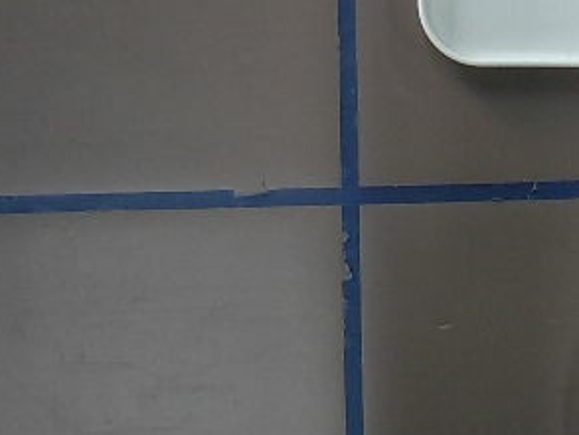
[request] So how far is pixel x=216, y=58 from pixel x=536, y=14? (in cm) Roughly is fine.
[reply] 18 cm
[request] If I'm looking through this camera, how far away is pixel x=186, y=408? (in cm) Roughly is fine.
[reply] 51 cm
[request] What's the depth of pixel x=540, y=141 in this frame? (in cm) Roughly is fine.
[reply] 50 cm
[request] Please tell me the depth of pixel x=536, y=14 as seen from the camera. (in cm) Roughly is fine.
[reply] 49 cm
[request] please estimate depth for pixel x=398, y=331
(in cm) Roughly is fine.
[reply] 51 cm
